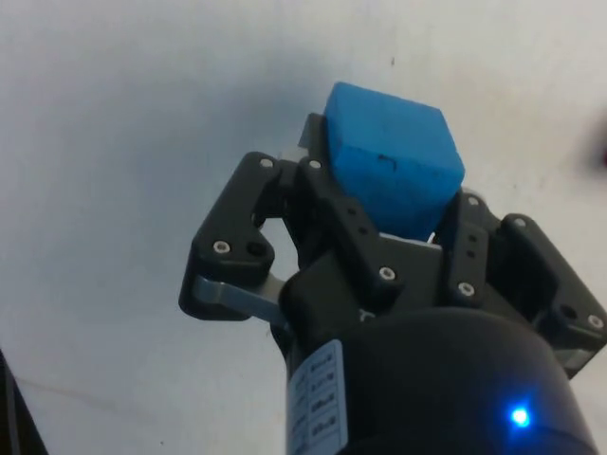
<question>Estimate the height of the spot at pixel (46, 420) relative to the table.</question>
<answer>0.0 in</answer>
